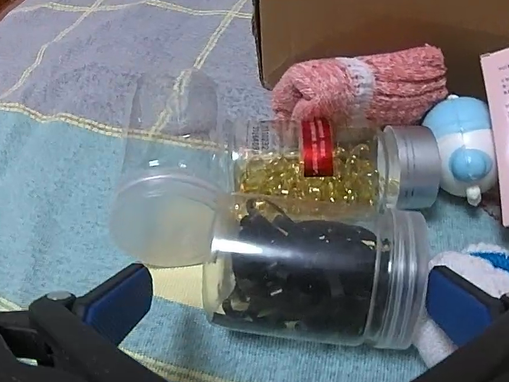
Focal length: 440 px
Given that the pink sock roll won't move, must the jar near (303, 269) go left or right to reach it? -> right
To put the jar at the pink sock roll, which way in the frame must it move? Answer with up or down. -> up
Check this for me: is the pink sock roll wider than 40 mm? Reply YES or NO. -> NO
